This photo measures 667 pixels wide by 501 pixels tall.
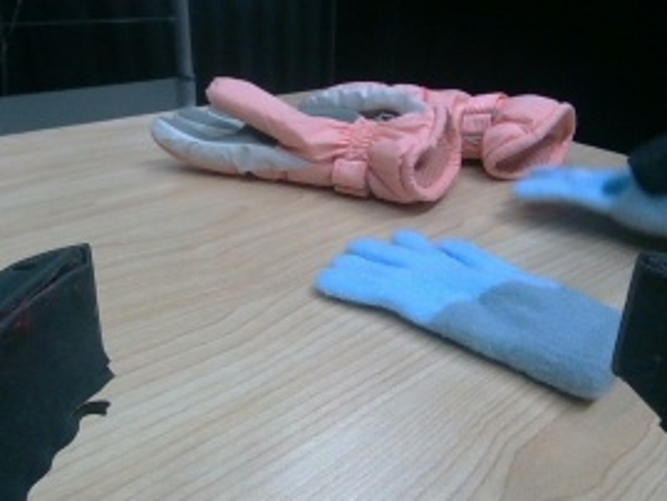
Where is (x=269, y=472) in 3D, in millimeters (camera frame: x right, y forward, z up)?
(-19, 160, -66)

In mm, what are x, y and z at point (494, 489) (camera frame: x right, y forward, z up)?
(47, 159, -70)

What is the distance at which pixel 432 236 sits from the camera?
1.005ft

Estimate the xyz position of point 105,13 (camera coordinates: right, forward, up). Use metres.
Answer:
(-0.714, 1.643, 0.741)

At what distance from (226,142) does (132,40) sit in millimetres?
1599

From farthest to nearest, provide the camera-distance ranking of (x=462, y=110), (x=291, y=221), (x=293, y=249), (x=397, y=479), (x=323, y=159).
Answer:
(x=462, y=110) > (x=323, y=159) > (x=291, y=221) > (x=293, y=249) > (x=397, y=479)

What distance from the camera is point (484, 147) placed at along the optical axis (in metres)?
0.384

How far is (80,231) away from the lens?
0.293 m

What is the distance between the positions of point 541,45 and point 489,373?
2.970 feet

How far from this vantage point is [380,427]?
0.585 ft

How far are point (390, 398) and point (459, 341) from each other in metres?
0.042

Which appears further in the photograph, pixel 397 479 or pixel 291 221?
pixel 291 221

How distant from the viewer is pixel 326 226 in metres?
0.312

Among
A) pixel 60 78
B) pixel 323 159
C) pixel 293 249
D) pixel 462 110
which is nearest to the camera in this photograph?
pixel 293 249

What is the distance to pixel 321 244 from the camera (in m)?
0.292

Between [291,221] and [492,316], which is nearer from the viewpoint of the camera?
[492,316]

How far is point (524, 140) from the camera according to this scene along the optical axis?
1.221 feet

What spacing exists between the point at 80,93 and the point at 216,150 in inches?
55.70

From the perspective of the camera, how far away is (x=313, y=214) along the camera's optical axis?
32.7 cm

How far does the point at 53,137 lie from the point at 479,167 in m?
0.355

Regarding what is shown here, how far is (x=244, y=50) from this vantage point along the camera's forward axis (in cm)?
181.5

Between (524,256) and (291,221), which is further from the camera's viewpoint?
(291,221)

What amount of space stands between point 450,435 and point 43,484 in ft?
0.410
